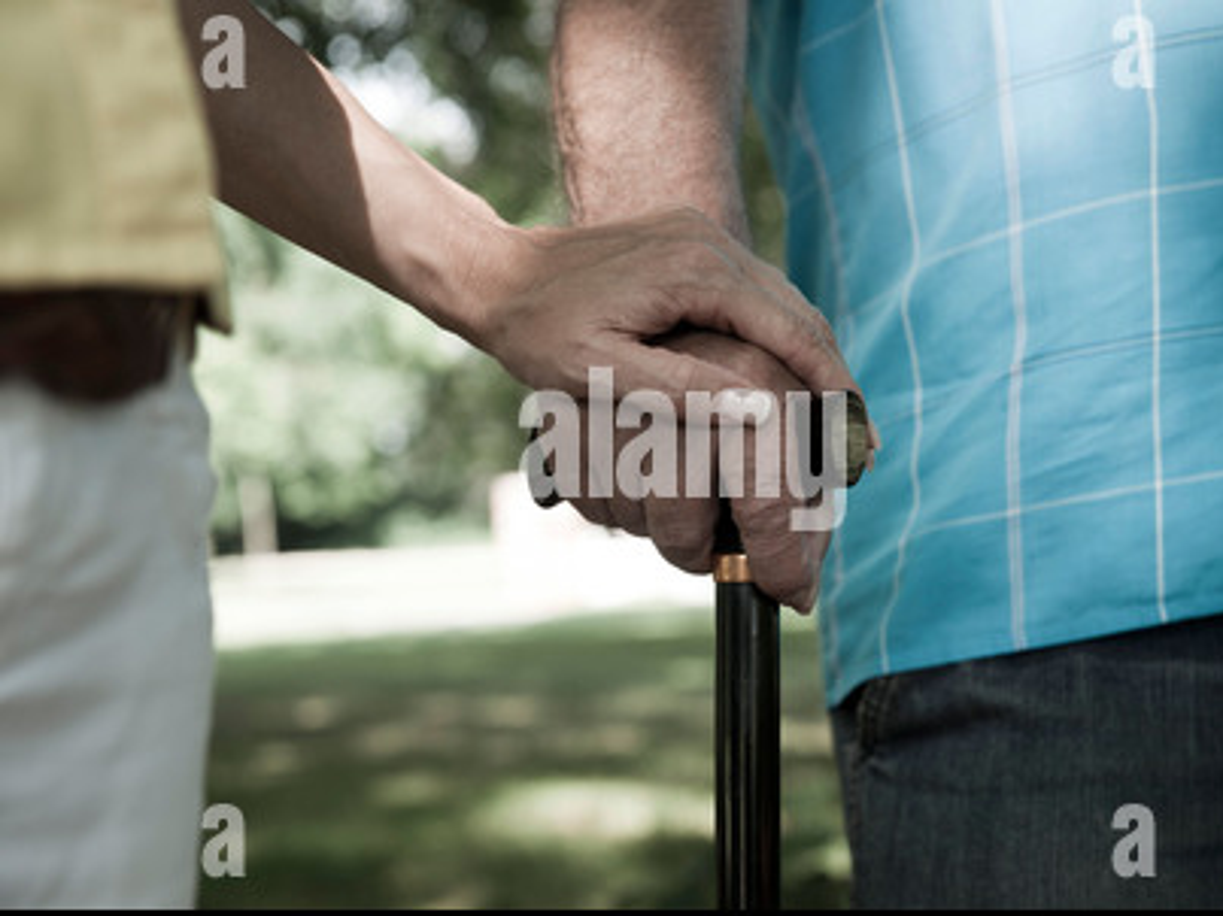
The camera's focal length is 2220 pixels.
In terms of distance to the camera, between pixel column 1054, row 505 and the walking cane at column 748, row 680 the larger belongs to pixel column 1054, row 505.
From where the picture was taken, pixel column 993, row 47 is about 1.37 meters away.
Pixel column 918, row 820 sits 1.40 meters from the camera.
The picture puts pixel column 86, row 247 at a depth of 0.76 meters.
